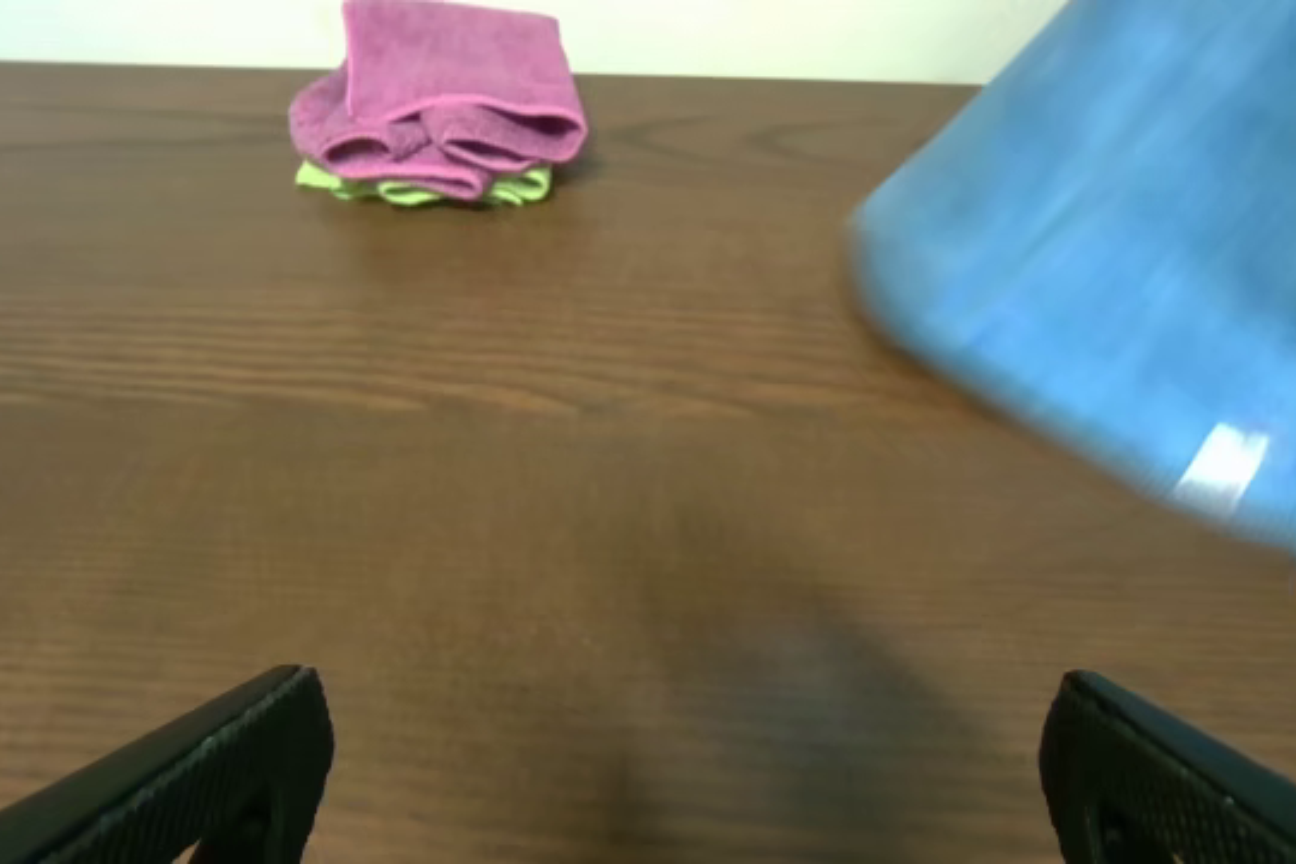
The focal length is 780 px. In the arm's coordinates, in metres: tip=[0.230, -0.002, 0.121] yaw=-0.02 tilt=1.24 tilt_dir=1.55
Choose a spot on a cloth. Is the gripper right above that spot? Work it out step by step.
Cloth: pixel (517, 190)
Where the gripper would land: below the image
Error right in the image: about -0.088 m
Error up in the image: about 0.348 m
Image right, in the arm's axes = (cos(yaw), sin(yaw)) = (cos(-0.02), sin(-0.02)) = (1.000, -0.020)
Image up, in the arm's axes = (-sin(yaw), cos(yaw)) = (0.020, 1.000)
Move = error right * image right + error up * image up = -0.088 * (1.000, -0.020) + 0.348 * (0.020, 1.000) = (-0.081, 0.350) m
Target = tip + move = (0.230, -0.002) + (-0.081, 0.350) = (0.149, 0.348) m
Length of the move = sqrt((-0.081)^2 + 0.350^2) = 0.359 m
Lined up (within 0.02 m)? 0.359 >= 0.02, so no
